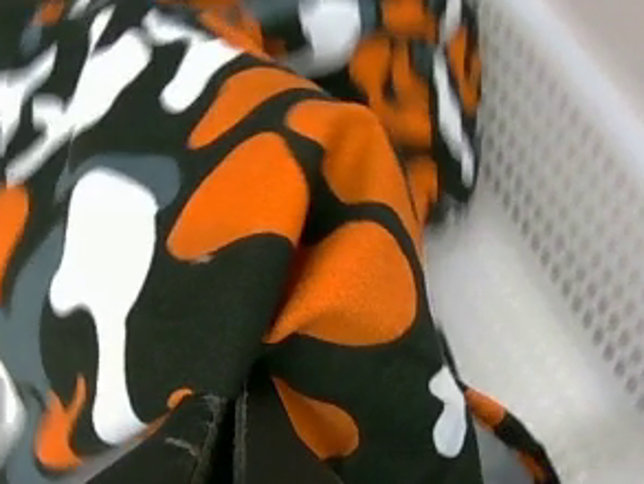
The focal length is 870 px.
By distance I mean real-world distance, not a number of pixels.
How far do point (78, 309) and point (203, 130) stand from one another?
0.04 m

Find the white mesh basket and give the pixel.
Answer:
(605, 251)

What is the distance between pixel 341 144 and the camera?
146 millimetres

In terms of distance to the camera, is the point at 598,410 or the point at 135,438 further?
the point at 598,410

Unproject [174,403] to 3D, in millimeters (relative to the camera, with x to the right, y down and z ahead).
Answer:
(-23, 25, 130)

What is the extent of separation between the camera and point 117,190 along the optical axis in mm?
163

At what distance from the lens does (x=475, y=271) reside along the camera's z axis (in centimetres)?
50.5

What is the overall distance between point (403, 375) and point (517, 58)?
37.9 centimetres

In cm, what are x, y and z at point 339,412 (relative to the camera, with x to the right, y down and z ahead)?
(0.2, 2.6, 13.2)

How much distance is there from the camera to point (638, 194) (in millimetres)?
437

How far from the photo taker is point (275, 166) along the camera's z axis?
14.2 cm

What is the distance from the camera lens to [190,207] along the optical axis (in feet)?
0.49

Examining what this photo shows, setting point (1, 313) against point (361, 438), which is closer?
point (361, 438)

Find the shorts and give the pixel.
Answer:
[212, 185]

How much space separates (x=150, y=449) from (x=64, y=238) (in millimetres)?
79

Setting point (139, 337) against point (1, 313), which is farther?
point (1, 313)

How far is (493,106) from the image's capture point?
0.51 m

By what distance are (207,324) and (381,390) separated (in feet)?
0.09

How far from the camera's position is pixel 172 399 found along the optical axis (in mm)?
131
